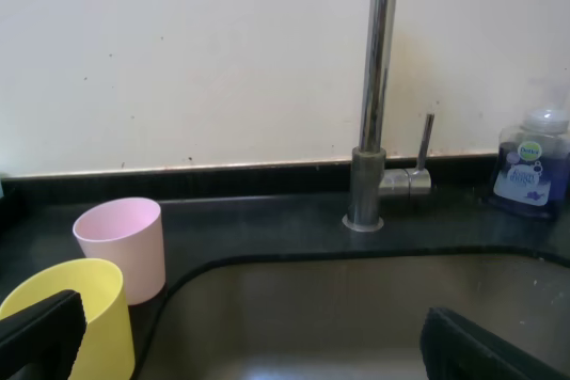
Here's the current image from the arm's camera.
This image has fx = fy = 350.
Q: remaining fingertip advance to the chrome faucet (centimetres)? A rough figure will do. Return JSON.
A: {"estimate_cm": 29}
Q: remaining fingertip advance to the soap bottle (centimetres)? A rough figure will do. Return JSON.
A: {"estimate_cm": 27}
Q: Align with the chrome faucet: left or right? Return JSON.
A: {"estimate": "right"}
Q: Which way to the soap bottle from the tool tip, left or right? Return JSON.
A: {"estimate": "right"}
